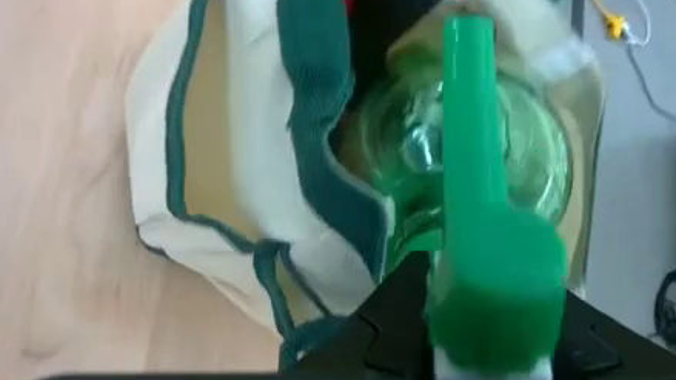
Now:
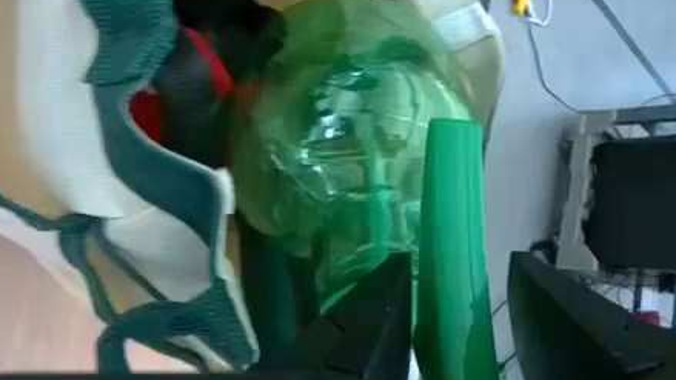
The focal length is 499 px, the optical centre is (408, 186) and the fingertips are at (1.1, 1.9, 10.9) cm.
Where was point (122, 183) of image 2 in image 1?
[310, 210]
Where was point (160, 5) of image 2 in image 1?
[337, 59]
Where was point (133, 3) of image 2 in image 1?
[319, 61]
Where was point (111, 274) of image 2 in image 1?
[292, 293]
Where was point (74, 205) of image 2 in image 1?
[270, 232]
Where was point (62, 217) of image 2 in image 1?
[259, 241]
